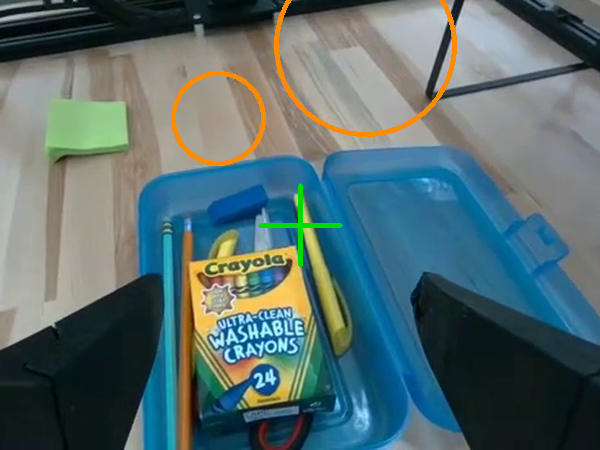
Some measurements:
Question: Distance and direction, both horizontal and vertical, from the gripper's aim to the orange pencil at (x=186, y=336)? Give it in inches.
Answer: Left: 2 inches / down: 4 inches

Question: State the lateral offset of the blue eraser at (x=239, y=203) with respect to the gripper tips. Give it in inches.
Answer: Left: 1 inch

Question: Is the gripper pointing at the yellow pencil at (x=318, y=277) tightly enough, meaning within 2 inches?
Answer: Nope

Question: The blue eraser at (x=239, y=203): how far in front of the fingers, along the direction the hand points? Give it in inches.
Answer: Approx. 9 inches

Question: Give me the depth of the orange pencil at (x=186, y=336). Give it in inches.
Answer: Approx. 10 inches

